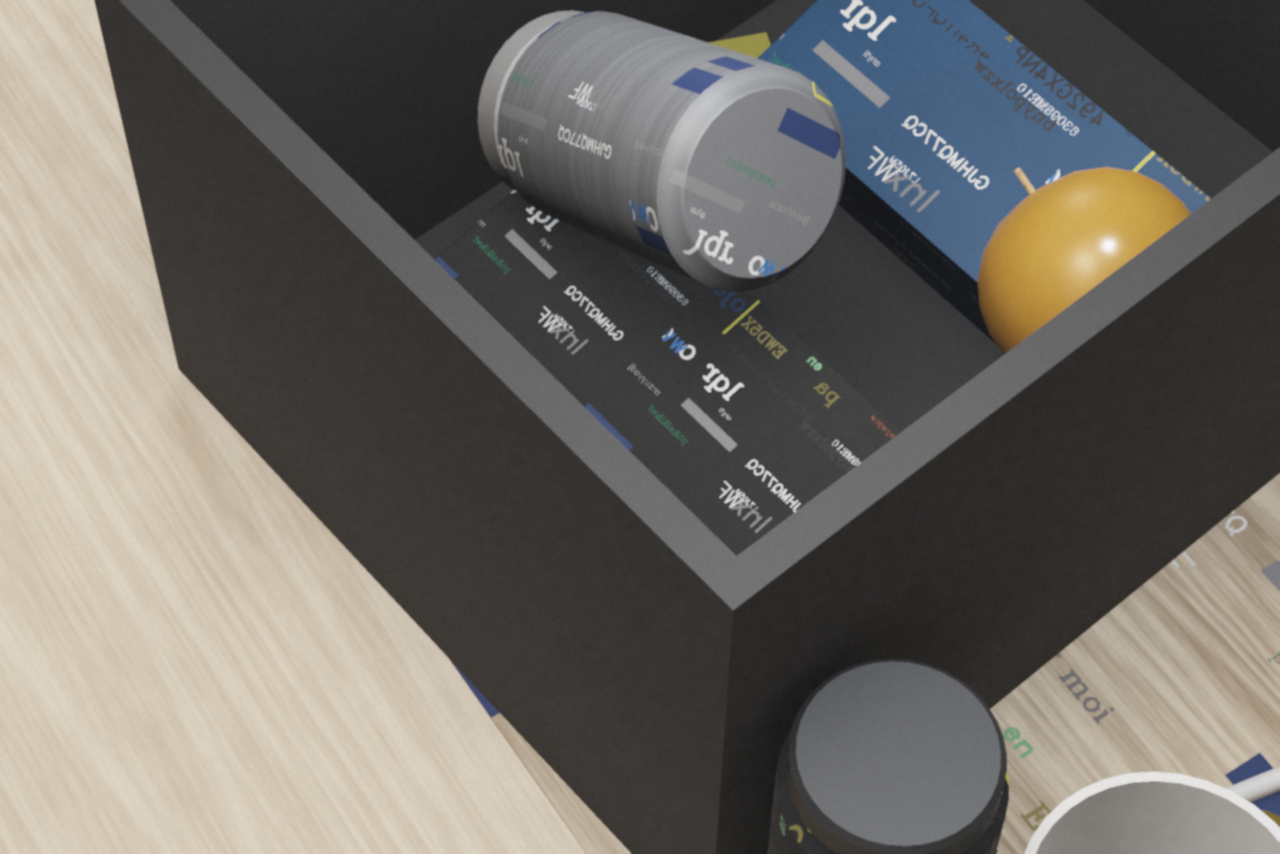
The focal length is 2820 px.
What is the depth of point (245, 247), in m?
0.908
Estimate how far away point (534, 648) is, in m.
0.907
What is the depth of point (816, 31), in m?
1.046
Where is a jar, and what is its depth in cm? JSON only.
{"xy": [665, 145], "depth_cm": 86.1}
